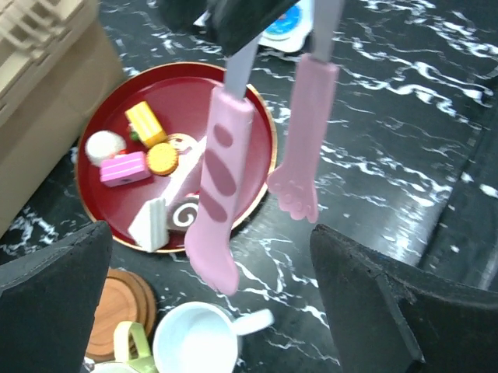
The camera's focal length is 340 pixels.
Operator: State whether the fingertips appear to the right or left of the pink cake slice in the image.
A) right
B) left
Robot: A
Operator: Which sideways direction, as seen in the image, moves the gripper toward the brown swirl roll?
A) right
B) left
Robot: B
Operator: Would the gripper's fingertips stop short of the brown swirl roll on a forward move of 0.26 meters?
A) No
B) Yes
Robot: A
